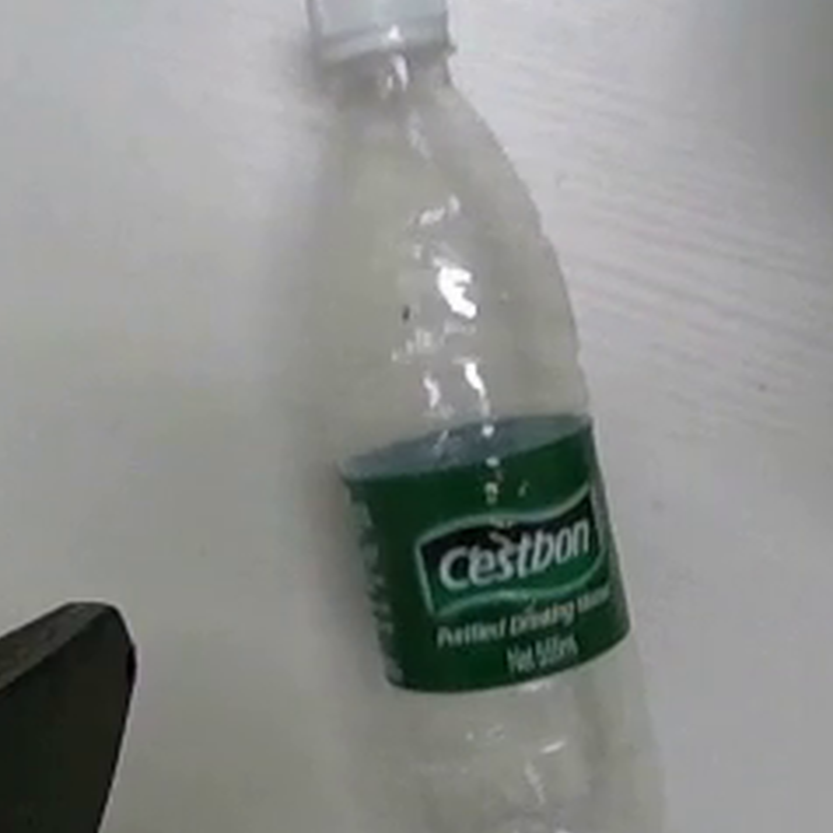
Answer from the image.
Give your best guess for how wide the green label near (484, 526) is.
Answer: 61 millimeters
